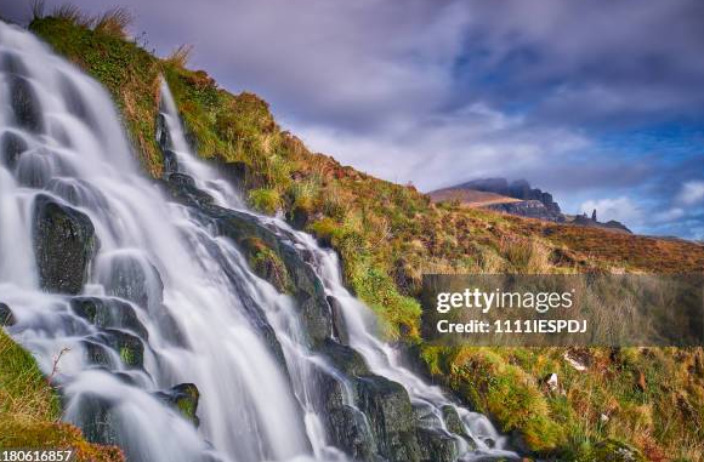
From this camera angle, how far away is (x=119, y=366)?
5655mm

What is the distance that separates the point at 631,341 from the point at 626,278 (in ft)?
9.90

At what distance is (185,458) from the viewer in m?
5.08

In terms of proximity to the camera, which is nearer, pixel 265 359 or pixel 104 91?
pixel 265 359

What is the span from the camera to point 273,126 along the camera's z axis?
1785 cm

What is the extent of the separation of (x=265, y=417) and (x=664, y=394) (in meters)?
9.26

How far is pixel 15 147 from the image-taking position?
8.38 meters

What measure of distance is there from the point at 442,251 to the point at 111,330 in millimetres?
10875

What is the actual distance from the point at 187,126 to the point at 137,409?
1012 cm

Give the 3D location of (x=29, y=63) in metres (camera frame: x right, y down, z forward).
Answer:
(-6.11, -3.17, 10.21)

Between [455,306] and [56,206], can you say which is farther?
[455,306]

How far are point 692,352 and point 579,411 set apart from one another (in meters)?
4.87

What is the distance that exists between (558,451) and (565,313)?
5.88 m

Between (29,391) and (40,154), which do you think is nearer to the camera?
(29,391)

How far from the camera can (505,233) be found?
1931 centimetres

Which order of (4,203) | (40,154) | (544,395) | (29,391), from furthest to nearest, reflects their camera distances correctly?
(544,395) → (40,154) → (4,203) → (29,391)

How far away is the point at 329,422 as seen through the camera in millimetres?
7566

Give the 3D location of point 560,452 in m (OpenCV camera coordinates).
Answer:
(3.04, 3.24, 7.82)

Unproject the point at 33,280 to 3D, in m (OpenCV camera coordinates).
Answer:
(-3.90, 0.61, 6.61)

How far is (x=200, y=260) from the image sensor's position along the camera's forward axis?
8.93 meters

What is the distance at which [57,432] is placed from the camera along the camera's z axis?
3800 mm

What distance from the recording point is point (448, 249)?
621 inches

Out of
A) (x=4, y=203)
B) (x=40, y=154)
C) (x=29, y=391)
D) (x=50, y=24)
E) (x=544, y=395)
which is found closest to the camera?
(x=29, y=391)
